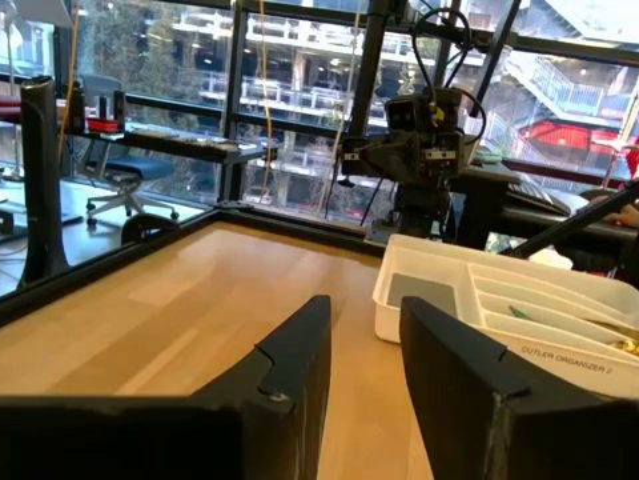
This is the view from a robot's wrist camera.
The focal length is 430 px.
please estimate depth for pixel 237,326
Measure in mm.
Estimated at 469 millimeters.

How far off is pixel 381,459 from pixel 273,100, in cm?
About 341.2 centimeters.

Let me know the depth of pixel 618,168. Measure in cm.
Roughly 288.4 centimeters from the viewpoint.

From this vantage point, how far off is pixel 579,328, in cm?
It's roughly 52.3 centimeters from the lens.

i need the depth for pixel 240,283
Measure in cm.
It's 57.4 centimeters away.

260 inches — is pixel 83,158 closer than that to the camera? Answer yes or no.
Yes

